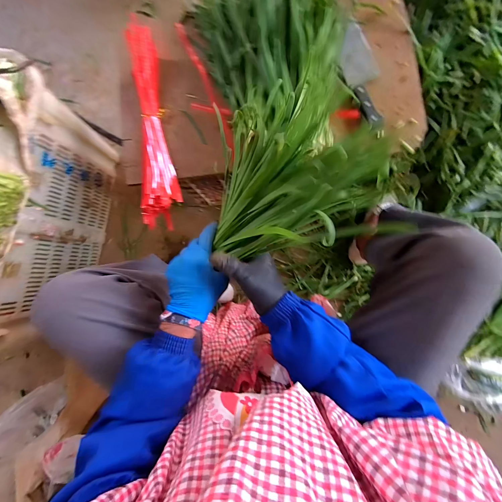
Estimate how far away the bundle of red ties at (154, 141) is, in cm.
49.9
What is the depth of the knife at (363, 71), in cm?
48.2
